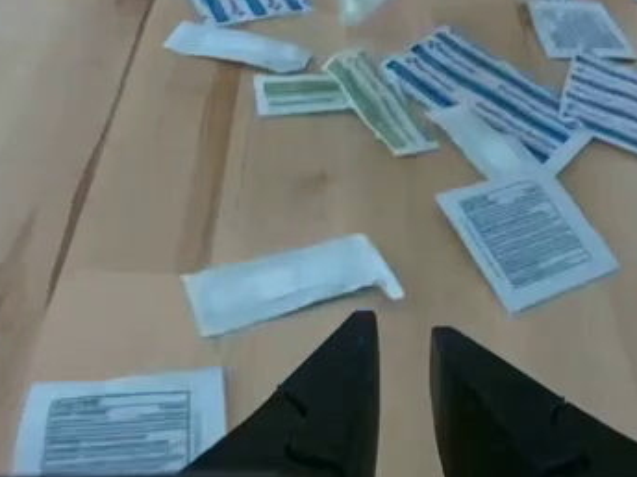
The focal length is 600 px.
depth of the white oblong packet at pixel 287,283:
19 centimeters
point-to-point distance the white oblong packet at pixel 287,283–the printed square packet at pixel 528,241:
8 centimeters
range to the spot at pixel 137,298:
18 centimeters
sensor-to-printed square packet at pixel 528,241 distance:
20 centimeters
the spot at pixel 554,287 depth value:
19 centimeters
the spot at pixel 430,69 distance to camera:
26 centimeters
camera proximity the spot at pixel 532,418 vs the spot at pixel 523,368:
the spot at pixel 532,418
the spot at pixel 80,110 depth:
23 centimeters
